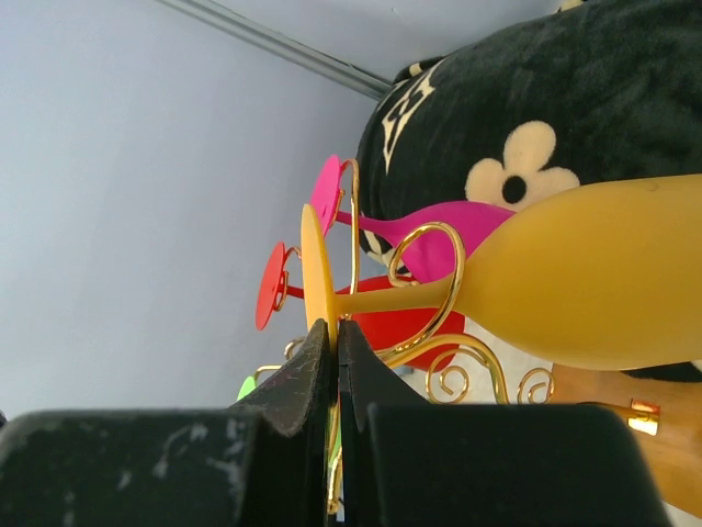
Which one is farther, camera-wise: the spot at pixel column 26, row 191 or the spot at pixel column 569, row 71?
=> The spot at pixel column 26, row 191.
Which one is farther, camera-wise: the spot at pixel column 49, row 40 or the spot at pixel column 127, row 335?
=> The spot at pixel column 127, row 335.
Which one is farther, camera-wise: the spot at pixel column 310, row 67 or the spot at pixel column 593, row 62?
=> The spot at pixel column 310, row 67.
